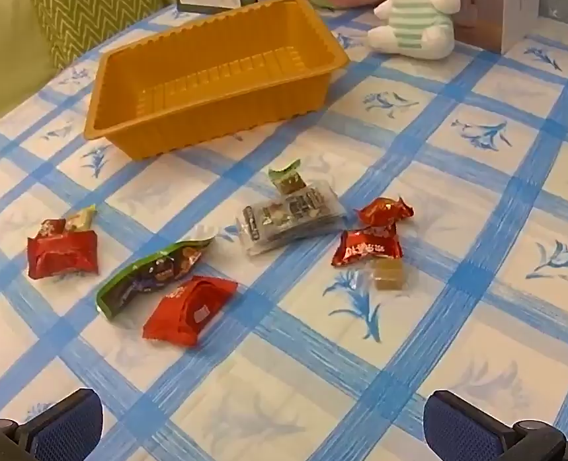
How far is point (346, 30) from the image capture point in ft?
2.184

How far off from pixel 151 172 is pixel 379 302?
0.924 feet

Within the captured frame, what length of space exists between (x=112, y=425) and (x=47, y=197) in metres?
0.304

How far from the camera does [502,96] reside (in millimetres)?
499

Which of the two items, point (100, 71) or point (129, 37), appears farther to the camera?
point (129, 37)

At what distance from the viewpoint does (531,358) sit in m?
0.294

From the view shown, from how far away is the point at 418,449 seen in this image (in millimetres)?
268

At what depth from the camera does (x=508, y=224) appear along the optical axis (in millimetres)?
378

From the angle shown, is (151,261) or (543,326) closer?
(543,326)

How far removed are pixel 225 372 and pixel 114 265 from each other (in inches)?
6.17

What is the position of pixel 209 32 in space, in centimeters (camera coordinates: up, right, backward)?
(25.9, -9.4, -60.2)

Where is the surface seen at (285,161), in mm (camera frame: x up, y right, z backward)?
(67, 2, -479)

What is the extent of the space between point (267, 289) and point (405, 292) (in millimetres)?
104

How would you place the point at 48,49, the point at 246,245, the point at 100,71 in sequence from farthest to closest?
1. the point at 48,49
2. the point at 100,71
3. the point at 246,245

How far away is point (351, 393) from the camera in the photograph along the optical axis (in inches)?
11.94

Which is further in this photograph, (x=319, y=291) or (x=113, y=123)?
(x=113, y=123)

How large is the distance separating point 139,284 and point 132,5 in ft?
4.291

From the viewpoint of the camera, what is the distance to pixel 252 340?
34.5cm

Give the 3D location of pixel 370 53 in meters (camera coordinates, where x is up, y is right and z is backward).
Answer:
(0.227, 0.111, -0.598)

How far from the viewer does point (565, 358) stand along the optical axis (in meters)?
0.289

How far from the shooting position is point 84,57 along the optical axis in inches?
30.19

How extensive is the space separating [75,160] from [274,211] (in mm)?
293

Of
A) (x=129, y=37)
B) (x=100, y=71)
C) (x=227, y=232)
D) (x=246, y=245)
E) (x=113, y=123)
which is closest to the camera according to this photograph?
(x=246, y=245)
